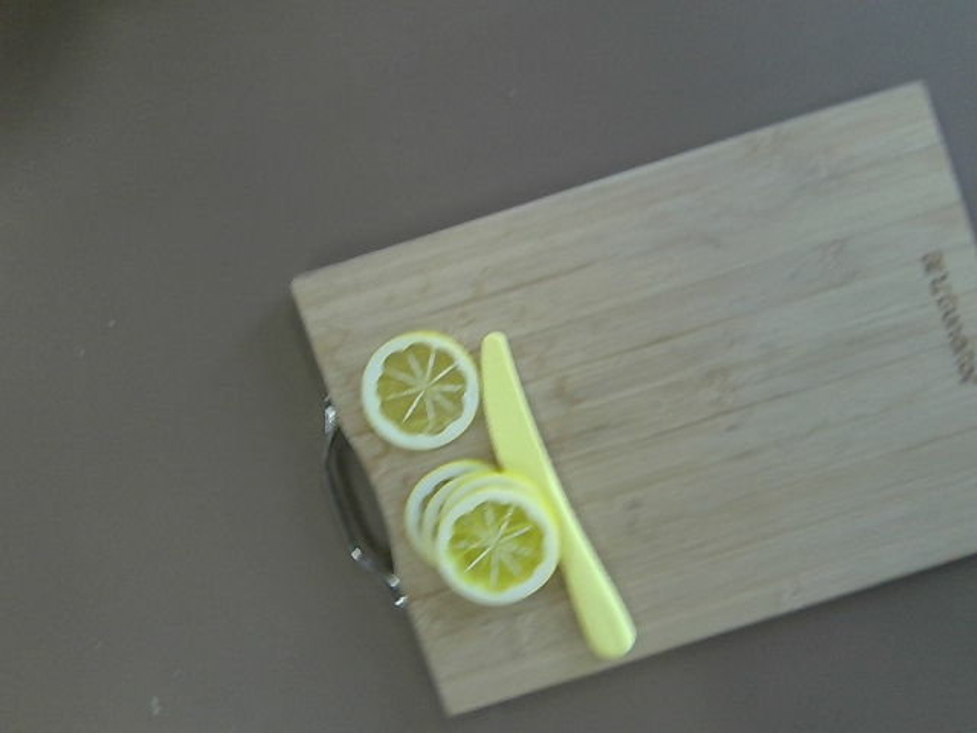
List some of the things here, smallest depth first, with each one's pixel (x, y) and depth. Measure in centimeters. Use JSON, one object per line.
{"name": "lemon slice", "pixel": [496, 542], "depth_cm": 34.2}
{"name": "lemon slice", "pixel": [420, 390], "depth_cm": 35.0}
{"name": "yellow knife", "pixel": [606, 625], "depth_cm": 35.1}
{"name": "lemon slice", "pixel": [434, 480], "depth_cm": 35.2}
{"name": "wooden cutting board", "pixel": [745, 364], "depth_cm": 35.3}

